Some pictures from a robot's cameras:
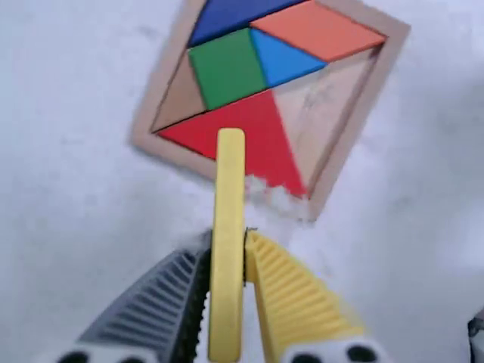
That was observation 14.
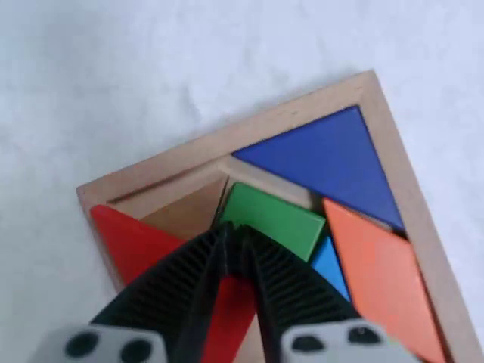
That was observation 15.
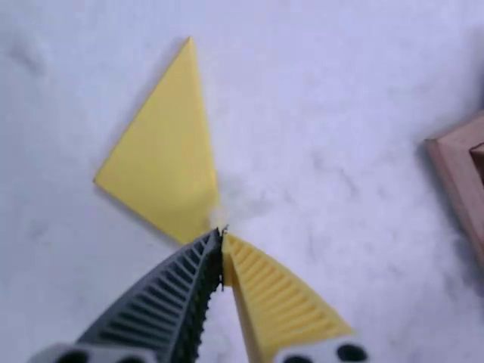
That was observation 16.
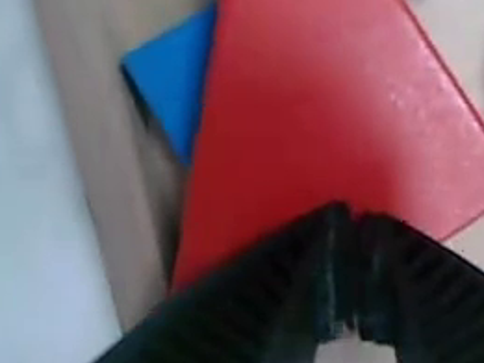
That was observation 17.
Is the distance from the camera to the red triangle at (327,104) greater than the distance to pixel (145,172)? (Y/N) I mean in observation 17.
N
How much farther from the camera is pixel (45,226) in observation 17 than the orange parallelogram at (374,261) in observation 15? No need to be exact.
27 millimetres
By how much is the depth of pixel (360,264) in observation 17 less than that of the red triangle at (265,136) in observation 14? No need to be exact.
80 millimetres
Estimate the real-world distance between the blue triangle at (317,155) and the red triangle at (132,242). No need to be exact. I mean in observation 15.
Around 81 millimetres
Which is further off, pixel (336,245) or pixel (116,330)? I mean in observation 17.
Pixel (116,330)
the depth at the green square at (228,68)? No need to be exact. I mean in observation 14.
Around 198 millimetres
